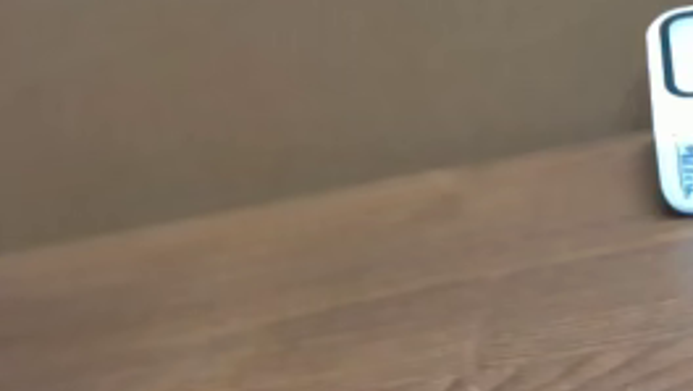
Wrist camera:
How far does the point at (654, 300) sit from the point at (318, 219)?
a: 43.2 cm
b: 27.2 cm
b
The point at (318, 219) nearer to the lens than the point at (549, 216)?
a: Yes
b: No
b
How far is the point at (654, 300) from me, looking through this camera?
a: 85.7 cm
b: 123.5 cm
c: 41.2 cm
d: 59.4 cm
c
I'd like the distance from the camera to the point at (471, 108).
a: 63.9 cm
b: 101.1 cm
a
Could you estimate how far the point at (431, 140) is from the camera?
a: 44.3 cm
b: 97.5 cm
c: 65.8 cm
c
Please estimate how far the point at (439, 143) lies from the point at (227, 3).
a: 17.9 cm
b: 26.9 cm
a
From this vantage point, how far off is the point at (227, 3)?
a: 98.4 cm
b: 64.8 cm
b
